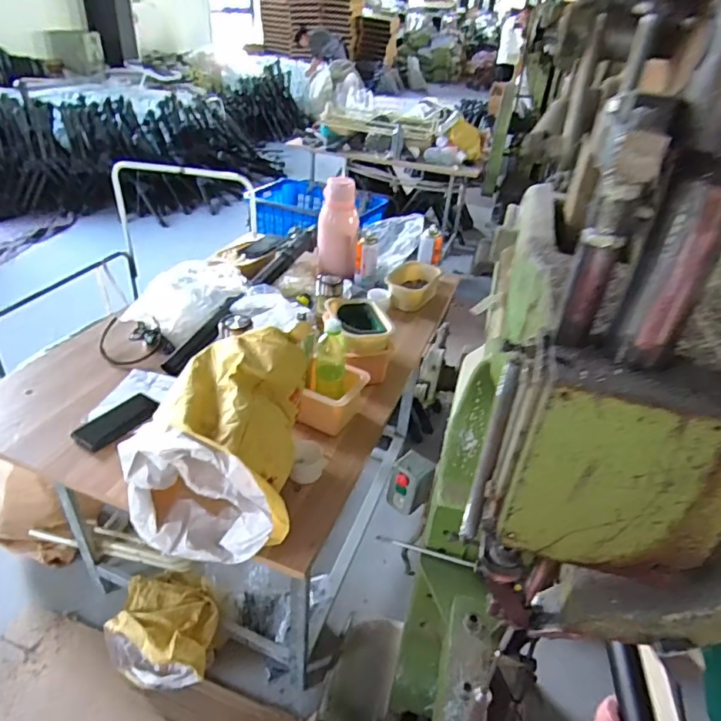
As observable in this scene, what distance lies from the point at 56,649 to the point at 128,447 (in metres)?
1.018

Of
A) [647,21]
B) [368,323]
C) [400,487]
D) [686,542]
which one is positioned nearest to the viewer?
[647,21]

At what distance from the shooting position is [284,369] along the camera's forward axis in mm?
887

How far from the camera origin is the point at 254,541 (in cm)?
73.7

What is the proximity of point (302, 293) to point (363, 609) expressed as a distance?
95.6cm

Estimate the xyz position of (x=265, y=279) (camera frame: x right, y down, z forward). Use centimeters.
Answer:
(-26.4, -22.6, 142.8)

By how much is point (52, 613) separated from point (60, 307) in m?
1.108

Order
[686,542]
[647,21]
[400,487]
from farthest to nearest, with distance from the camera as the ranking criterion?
[400,487]
[686,542]
[647,21]

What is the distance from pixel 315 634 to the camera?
4.520 ft

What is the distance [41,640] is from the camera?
1.384 meters

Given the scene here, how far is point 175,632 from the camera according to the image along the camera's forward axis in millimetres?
1235

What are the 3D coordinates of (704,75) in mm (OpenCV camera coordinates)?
(126, -104, 188)

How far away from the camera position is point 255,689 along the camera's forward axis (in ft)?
4.388

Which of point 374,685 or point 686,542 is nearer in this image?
point 686,542

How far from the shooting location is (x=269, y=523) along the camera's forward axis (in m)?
0.729

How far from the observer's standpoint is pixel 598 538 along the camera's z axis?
0.906 ft

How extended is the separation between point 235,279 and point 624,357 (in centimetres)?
125.2

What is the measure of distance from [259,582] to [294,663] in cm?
27.9

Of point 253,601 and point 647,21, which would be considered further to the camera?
point 253,601

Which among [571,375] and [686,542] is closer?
[571,375]

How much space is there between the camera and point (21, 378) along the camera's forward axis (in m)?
1.147

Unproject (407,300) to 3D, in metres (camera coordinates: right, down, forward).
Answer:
(0.136, -0.171, 1.475)

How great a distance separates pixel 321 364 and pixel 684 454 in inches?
32.91
